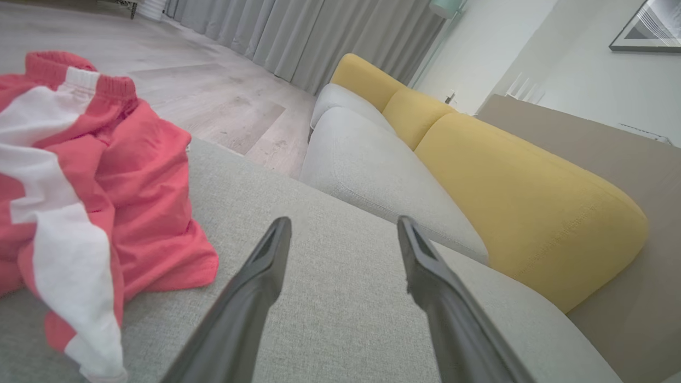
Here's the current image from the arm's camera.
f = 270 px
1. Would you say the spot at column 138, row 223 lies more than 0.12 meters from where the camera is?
yes
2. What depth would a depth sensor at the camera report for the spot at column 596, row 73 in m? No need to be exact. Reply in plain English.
Maybe 1.40 meters.
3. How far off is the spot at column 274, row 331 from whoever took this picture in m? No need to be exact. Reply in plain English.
Close to 0.20 meters.
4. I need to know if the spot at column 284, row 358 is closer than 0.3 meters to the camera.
yes
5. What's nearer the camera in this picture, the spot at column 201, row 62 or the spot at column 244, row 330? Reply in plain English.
The nearer one is the spot at column 244, row 330.
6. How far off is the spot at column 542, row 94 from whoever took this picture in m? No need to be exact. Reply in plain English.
It's roughly 1.70 meters from the lens.
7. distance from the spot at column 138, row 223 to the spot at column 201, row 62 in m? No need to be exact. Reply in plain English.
About 2.48 meters apart.
